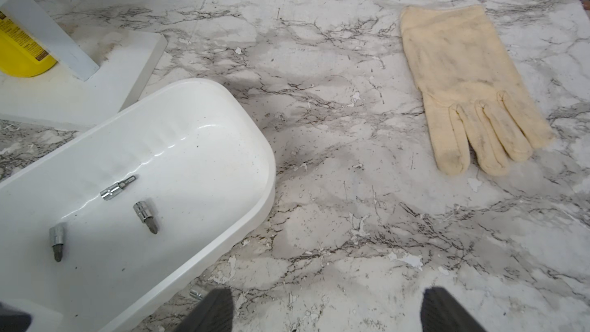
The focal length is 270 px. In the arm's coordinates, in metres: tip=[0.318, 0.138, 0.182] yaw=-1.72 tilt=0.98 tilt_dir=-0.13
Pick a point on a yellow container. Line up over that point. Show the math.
Yellow container: pixel (1, 43)
Going straight down, the gripper lands at: (325, 312)
Offset right in the picture ≈ -0.365 m
Offset up in the picture ≈ 0.241 m
Picture right, in the arm's axes = (cos(yaw), sin(yaw)) = (cos(-1.72), sin(-1.72)) = (-0.149, -0.989)
Picture up, in the arm's axes = (-sin(yaw), cos(yaw)) = (0.989, -0.149)
Move = offset right × picture right + offset up × picture up = -0.365 × (-0.149, -0.989) + 0.241 × (0.989, -0.149) = (0.293, 0.325) m
New position = tip + move = (0.318, 0.138) + (0.293, 0.325) = (0.611, 0.463) m
Distance to move = √(0.293² + 0.325²) = 0.438 m
Lined up before moving (within 0.02 m)? 0.438 ≥ 0.02, so no
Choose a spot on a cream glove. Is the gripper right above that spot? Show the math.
Cream glove: pixel (479, 106)
Going straight down, the gripper lands at: (325, 312)
Offset right in the picture ≈ 0.183 m
Offset up in the picture ≈ 0.202 m
Picture right, in the arm's axes = (cos(yaw), sin(yaw)) = (cos(-1.72), sin(-1.72)) = (-0.149, -0.989)
Picture up, in the arm's axes = (-sin(yaw), cos(yaw)) = (0.989, -0.149)
Move = offset right × picture right + offset up × picture up = 0.183 × (-0.149, -0.989) + 0.202 × (0.989, -0.149) = (0.173, -0.211) m
New position = tip + move = (0.318, 0.138) + (0.173, -0.211) = (0.491, -0.073) m
Distance to move = √(0.173² + (-0.211)²) = 0.273 m
Lined up (within 0.02 m)? 0.273 ≥ 0.02, so no
